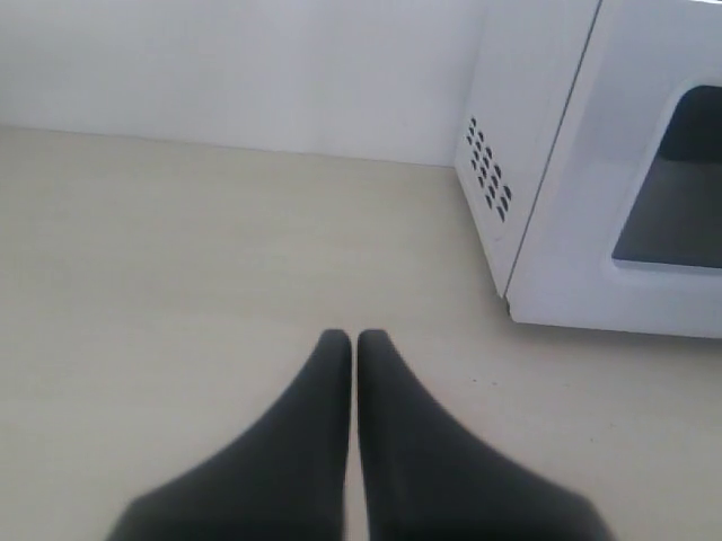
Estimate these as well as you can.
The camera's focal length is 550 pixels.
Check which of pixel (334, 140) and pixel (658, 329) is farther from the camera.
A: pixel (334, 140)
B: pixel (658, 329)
A
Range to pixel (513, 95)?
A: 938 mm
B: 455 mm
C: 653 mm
B
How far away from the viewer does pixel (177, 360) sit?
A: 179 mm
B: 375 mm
B
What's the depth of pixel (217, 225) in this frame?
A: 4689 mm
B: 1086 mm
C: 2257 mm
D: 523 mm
D
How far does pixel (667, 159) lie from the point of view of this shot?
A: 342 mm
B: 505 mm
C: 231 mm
A
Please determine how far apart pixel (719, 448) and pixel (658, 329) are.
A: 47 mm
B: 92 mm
B
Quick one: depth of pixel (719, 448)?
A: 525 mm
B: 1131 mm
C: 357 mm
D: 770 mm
C
